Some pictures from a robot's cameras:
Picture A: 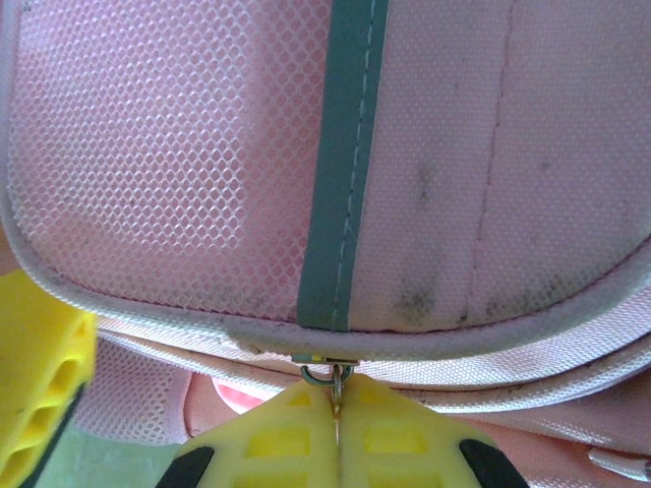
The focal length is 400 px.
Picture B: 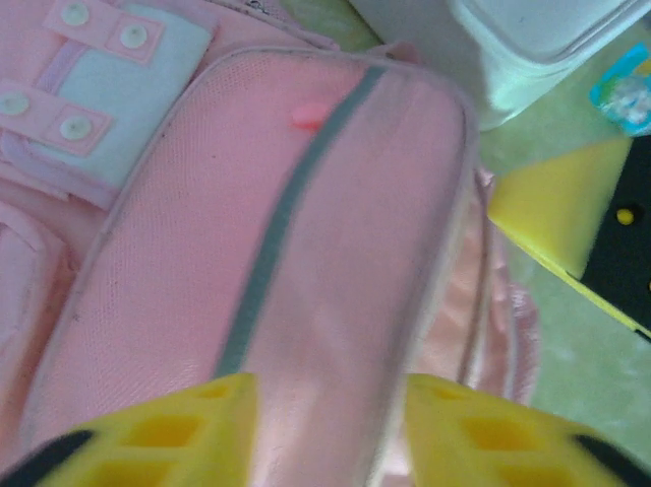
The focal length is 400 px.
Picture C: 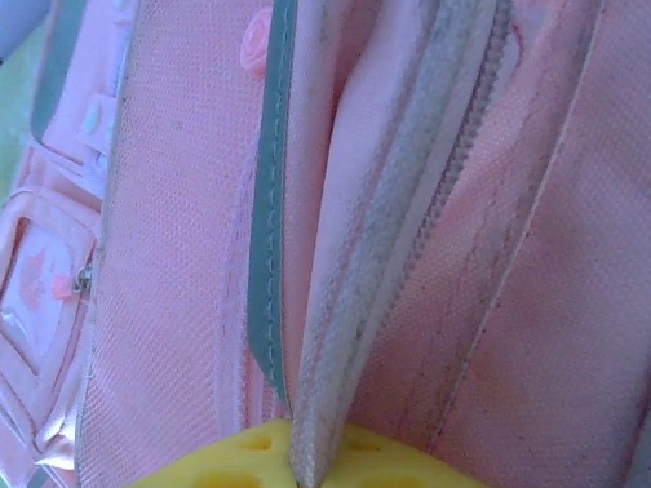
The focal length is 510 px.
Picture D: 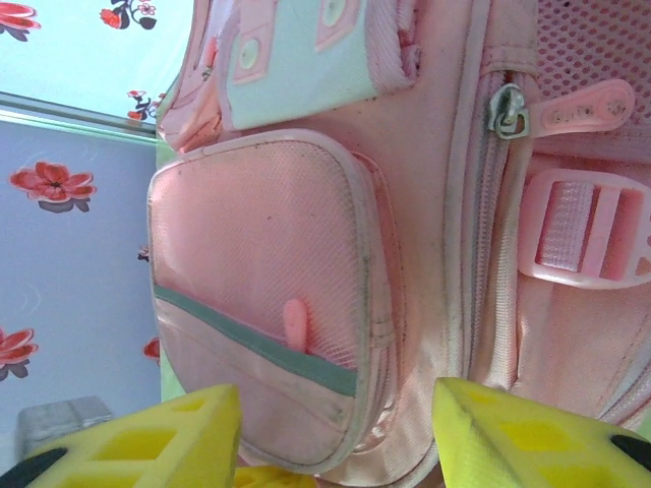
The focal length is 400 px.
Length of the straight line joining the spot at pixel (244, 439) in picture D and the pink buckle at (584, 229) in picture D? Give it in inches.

That's roughly 6.9 inches.

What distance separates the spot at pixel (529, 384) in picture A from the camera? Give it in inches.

Roughly 4.2 inches from the viewpoint.

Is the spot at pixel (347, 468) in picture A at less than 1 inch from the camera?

nope

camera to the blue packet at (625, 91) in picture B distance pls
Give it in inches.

15.3 inches or so.

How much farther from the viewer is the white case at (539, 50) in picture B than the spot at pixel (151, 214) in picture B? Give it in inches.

By about 3.6 inches.

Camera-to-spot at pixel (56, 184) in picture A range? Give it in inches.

Estimated at 3.5 inches.

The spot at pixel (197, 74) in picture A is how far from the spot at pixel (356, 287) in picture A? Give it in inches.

About 2.0 inches.

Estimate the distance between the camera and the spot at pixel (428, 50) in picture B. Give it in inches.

The camera is 12.9 inches from the spot at pixel (428, 50) in picture B.

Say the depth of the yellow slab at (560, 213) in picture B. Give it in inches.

3.9 inches, roughly.

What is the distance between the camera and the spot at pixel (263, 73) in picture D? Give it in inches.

I'd say 7.0 inches.

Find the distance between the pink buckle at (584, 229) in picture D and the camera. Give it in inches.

The camera is 4.4 inches from the pink buckle at (584, 229) in picture D.

